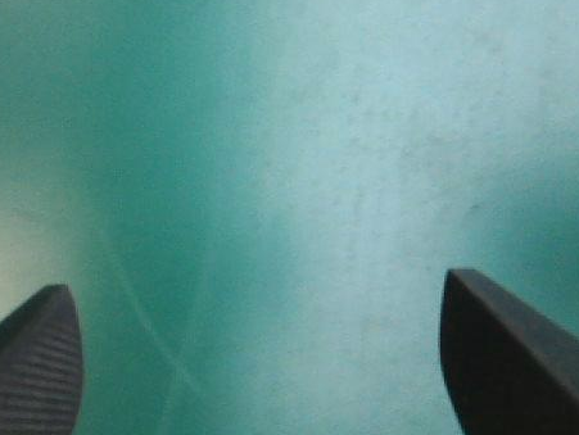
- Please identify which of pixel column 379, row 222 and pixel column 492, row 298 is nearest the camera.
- The nearer one is pixel column 492, row 298.
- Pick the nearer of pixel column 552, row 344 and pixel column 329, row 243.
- I'd say pixel column 552, row 344.
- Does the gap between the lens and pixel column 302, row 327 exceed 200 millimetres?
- yes
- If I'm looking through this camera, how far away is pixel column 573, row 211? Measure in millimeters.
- About 317 millimetres from the camera.
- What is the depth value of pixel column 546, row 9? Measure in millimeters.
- The depth is 314 millimetres.
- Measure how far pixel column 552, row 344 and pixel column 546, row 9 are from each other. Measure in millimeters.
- About 266 millimetres.
